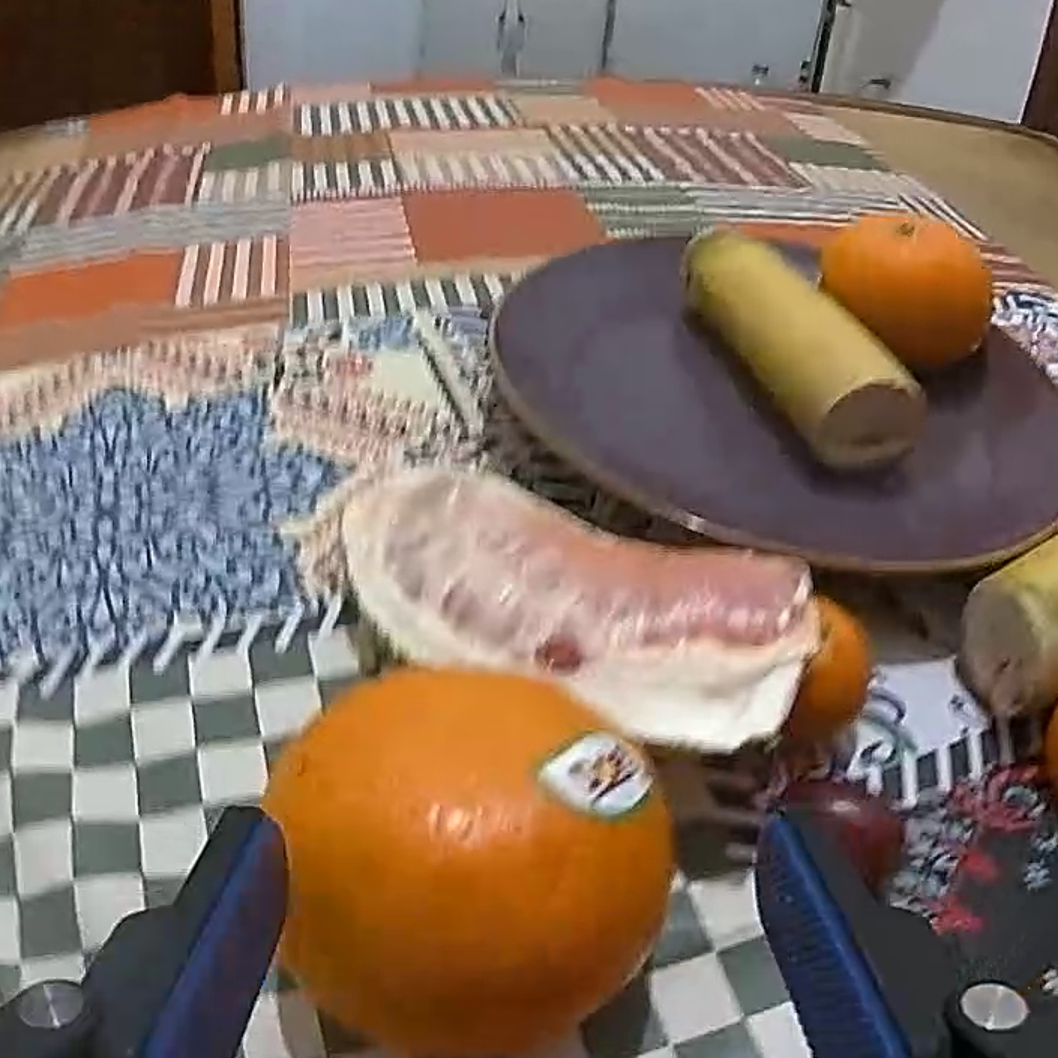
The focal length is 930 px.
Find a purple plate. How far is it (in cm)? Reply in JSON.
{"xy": [602, 362], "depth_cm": 28.7}
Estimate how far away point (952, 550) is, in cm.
22.2
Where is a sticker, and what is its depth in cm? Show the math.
Pixel: (595, 775)
Opposite edges: (568, 746), (632, 811)
Size in pixels = sqrt((632 - 568)^2 + (811 - 746)^2) = 91 px
Physical size ≈ 1.3 cm
Distance from the camera = focal length * physical size / size in pixels = 930 * 1.3 / 91 = 13.3 cm
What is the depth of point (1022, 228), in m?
0.994
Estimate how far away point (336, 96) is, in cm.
111.9
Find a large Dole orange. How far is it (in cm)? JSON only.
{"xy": [477, 842], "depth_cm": 11.9}
